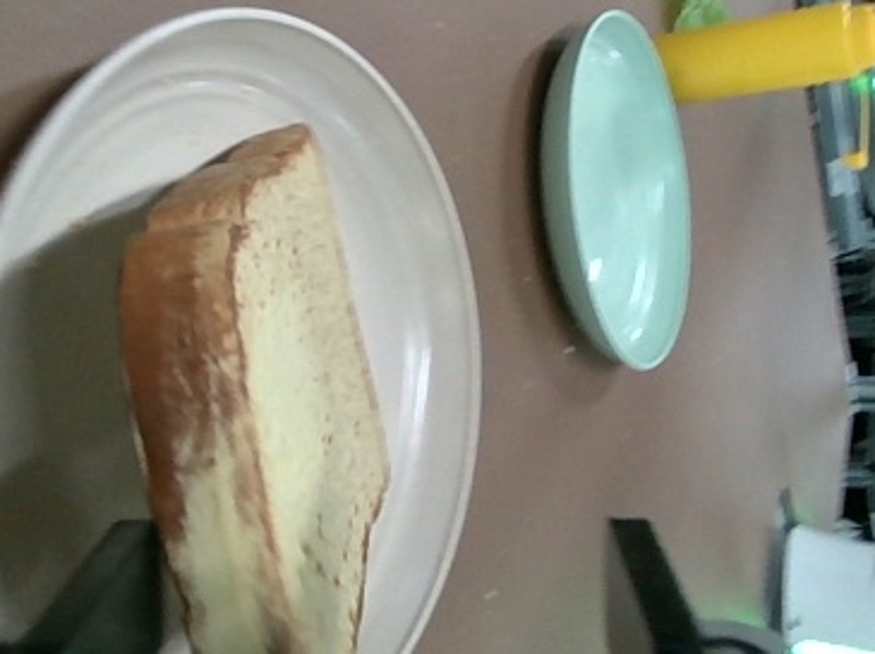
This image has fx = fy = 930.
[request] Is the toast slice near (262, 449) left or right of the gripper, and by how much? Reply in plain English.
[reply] To be in line with the toast slice near (262, 449), the fingertips should slide 0.022 metres to the left.
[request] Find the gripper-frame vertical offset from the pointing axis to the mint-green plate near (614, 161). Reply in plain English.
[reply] The gripper's vertical error to the mint-green plate near (614, 161), expressed in its own frame, is 0.051 metres up.
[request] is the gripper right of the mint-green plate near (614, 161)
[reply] No
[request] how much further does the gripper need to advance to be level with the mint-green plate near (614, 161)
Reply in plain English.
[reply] To be level with the mint-green plate near (614, 161), the gripper must still advance 0.405 metres.
